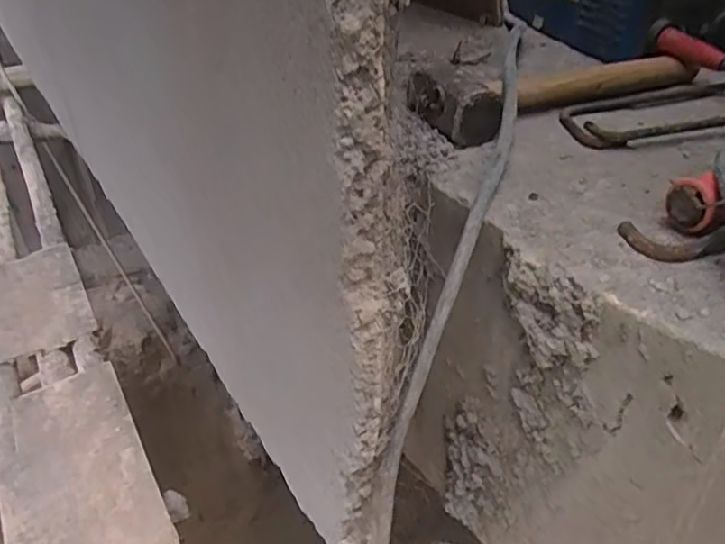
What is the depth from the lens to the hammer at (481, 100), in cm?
58.2
